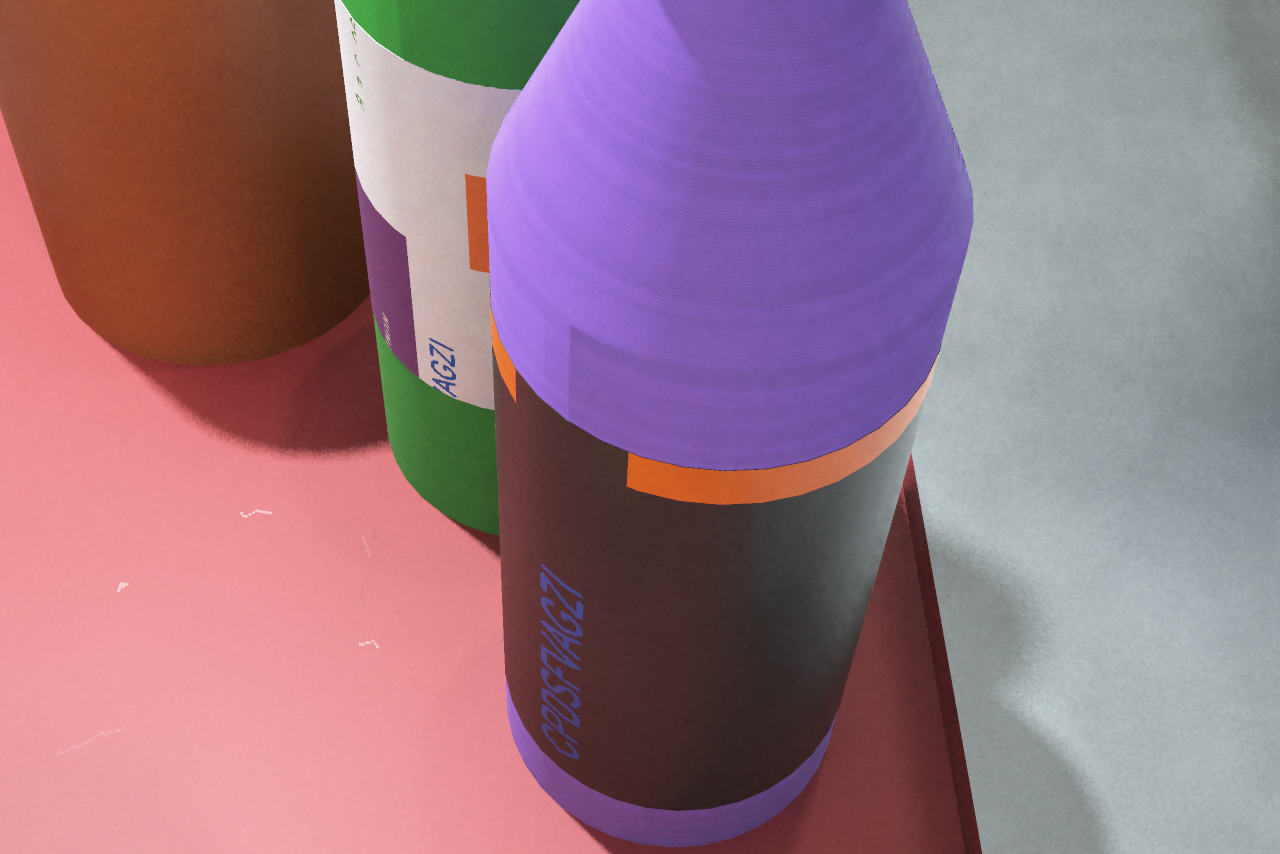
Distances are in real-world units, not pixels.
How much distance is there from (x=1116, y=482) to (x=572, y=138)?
0.591ft

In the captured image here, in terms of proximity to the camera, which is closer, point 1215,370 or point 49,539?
point 49,539

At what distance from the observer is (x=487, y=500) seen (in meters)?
0.331

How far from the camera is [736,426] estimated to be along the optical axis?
0.206 meters

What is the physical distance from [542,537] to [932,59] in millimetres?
210

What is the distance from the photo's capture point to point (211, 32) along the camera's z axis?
11.60 inches

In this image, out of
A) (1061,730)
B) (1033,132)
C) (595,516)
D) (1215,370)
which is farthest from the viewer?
(1033,132)

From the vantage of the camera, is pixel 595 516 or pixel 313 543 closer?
pixel 595 516

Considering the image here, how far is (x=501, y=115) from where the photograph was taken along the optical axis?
0.823ft

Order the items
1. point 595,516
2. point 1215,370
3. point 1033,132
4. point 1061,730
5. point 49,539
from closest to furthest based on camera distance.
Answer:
1. point 595,516
2. point 1061,730
3. point 49,539
4. point 1215,370
5. point 1033,132

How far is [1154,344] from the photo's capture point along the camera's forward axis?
1.184 feet

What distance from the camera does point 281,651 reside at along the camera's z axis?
0.323 m

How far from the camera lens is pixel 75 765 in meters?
0.308

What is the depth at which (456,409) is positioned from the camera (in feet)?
1.020

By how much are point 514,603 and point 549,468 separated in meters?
0.049

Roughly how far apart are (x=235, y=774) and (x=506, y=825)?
0.048 meters

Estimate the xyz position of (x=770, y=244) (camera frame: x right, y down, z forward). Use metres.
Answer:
(0.014, -0.020, 0.191)

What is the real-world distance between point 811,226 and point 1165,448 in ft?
0.583

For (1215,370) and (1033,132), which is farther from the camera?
(1033,132)

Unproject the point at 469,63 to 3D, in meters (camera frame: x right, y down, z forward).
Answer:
(-0.024, -0.050, 0.244)

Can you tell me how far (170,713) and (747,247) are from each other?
0.561ft

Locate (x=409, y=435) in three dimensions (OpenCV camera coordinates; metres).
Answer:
(-0.043, 0.002, 0.331)

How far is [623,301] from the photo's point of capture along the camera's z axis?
19.7 cm
